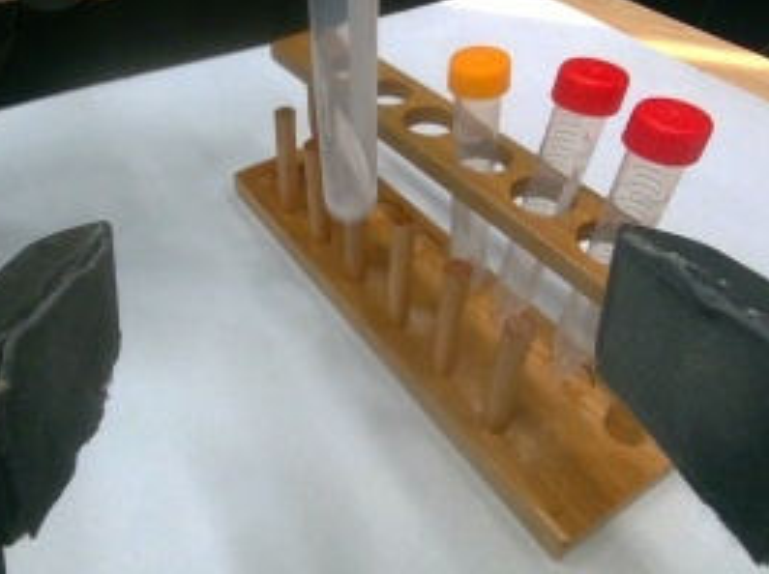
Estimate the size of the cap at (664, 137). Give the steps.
True size ~ 1.9 cm
Edges: (653, 161), (683, 102)
Apparent size = sqrt((683 - 653)**2 + (161 - 102)**2) = 66 px
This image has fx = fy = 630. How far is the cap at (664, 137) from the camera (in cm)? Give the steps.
Depth = focal length * true size / apparent size = 630 * 1.9 / 66 = 18.1 cm
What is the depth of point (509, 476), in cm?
21.9
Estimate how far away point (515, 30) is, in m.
0.517
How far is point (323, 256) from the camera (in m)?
0.306
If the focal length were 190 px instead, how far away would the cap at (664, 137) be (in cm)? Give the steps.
Depth = focal length * true size / apparent size = 190 * 1.9 / 66 = 5.5 cm
